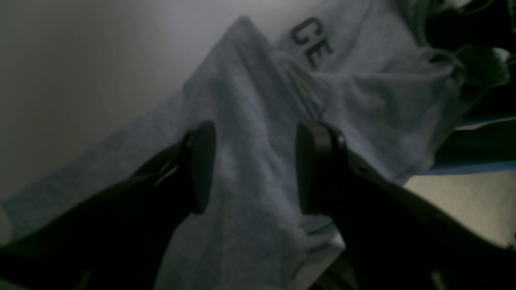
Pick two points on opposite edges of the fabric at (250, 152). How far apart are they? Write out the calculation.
True span ~ 19.2 cm
Edge pixels: (191, 76), (324, 246)
Span in pixels = sqrt((324 - 191)**2 + (246 - 76)**2) = 216 px
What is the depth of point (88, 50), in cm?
17.5
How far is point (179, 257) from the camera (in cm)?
17.8
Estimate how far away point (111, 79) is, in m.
0.176
